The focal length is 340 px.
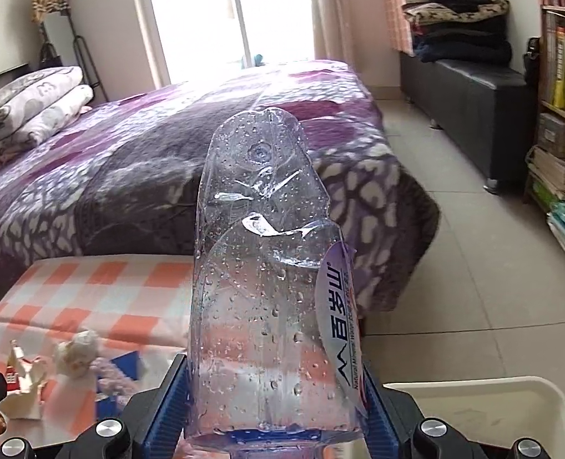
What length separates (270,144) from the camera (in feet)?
0.472

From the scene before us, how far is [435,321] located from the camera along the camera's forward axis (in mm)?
642

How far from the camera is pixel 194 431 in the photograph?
3.24 inches

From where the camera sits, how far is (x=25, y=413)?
26.4 centimetres

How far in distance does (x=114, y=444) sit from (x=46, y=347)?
408 mm

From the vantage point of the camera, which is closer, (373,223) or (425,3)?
(373,223)

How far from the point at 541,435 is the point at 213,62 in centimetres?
276.6

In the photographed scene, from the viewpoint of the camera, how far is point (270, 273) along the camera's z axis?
0.344 ft

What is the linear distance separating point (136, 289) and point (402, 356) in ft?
1.569

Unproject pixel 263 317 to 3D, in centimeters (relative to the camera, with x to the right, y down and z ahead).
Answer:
(-0.5, 2.5, 9.6)

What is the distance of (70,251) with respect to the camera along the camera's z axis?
0.562 meters

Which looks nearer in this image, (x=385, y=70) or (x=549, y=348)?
(x=549, y=348)

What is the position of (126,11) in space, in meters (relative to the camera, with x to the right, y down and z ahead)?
(-1.155, -1.734, 2.046)

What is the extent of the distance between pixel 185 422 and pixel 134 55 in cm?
284.1

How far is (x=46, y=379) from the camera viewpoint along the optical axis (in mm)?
316

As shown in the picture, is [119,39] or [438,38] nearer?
[438,38]

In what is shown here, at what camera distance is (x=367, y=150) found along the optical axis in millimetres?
497
